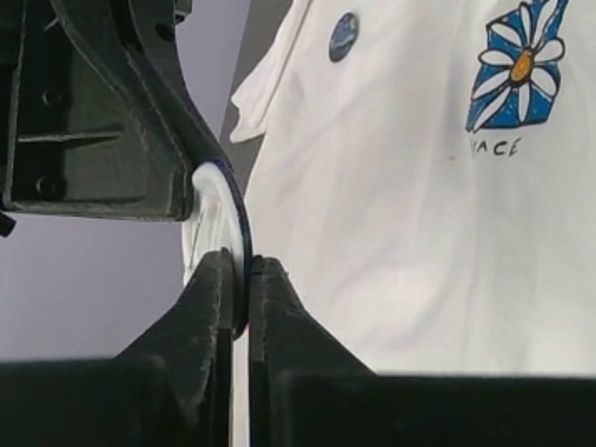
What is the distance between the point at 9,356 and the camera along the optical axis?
749 mm

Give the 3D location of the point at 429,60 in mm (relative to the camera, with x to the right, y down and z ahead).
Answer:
(88, -109, 437)

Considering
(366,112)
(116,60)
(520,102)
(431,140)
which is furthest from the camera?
(366,112)

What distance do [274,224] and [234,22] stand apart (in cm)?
38.8

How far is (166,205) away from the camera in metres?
0.167

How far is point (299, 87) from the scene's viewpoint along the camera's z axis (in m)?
0.607

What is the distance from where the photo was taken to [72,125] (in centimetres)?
20.3

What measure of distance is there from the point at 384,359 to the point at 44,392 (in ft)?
1.254

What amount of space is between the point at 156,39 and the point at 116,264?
625 millimetres

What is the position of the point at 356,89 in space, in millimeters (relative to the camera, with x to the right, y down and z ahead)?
(46, -106, 517)

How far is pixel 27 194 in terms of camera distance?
0.673 ft

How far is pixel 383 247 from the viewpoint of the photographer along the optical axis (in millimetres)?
436

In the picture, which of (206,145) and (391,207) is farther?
(391,207)

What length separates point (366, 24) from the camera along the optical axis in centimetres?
52.2

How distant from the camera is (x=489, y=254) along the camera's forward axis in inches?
13.53

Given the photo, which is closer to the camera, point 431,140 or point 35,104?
point 35,104

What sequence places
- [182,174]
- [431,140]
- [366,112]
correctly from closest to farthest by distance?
1. [182,174]
2. [431,140]
3. [366,112]

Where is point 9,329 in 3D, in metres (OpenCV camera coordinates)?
(-0.337, 0.124, 0.748)

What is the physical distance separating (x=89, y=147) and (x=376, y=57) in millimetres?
343

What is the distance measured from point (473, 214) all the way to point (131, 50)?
228 millimetres

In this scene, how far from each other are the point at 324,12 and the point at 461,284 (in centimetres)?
33.4

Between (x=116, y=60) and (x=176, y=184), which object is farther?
(x=116, y=60)

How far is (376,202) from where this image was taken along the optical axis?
45.5cm
